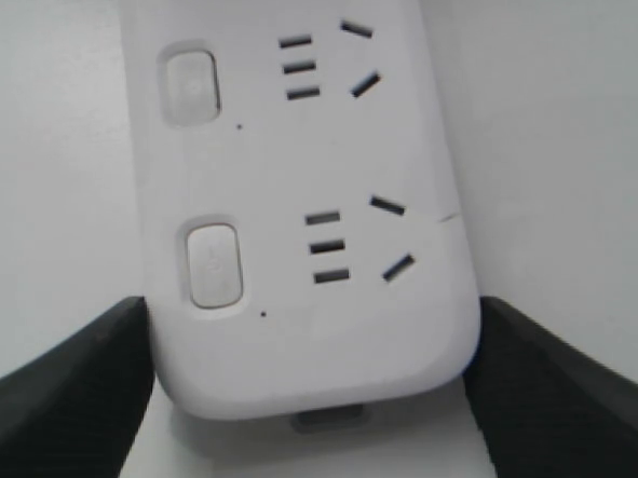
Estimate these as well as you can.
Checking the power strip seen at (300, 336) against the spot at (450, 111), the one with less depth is the power strip seen at (300, 336).
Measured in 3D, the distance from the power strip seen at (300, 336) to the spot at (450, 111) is 3.2 inches.
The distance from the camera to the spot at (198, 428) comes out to 5.5 inches.
